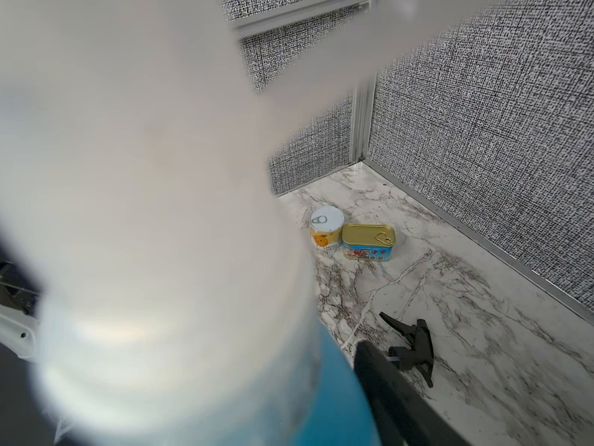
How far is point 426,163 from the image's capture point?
2.154 ft

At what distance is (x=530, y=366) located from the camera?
1.373ft

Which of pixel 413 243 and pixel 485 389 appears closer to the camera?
pixel 485 389

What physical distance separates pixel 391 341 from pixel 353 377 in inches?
16.27

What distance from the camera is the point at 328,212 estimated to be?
584 mm

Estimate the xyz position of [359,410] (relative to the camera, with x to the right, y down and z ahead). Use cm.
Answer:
(1.8, 5.3, 8.0)

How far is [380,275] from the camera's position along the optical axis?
0.536 meters

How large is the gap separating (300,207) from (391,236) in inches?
9.87

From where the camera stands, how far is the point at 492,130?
1.667 feet

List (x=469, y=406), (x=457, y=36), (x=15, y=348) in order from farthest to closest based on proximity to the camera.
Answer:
1. (x=457, y=36)
2. (x=469, y=406)
3. (x=15, y=348)

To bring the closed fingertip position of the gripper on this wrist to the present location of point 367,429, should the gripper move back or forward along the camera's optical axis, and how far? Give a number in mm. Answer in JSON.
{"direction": "back", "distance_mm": 18}

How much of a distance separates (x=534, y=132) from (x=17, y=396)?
0.992 m

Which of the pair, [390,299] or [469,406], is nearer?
[469,406]

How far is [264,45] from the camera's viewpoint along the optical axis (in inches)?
21.36

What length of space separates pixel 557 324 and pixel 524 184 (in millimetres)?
218

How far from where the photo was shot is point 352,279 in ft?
1.755

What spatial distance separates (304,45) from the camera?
1.917 ft

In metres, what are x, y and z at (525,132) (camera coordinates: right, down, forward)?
(0.378, -0.142, 0.467)

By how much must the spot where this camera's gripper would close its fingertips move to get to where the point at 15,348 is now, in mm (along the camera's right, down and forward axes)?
(-358, 107, 189)

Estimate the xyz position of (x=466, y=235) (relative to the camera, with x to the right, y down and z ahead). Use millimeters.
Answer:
(361, 25, 591)

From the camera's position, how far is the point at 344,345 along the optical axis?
1.469ft

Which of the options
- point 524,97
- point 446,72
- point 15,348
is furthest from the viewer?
point 446,72

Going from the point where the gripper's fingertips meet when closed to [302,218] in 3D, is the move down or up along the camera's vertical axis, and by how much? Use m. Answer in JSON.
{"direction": "up", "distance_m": 0.060}

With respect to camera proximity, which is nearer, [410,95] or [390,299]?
[390,299]

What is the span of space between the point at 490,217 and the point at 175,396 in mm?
661

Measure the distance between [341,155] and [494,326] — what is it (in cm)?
55.1

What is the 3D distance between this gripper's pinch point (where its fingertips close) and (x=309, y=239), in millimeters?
518
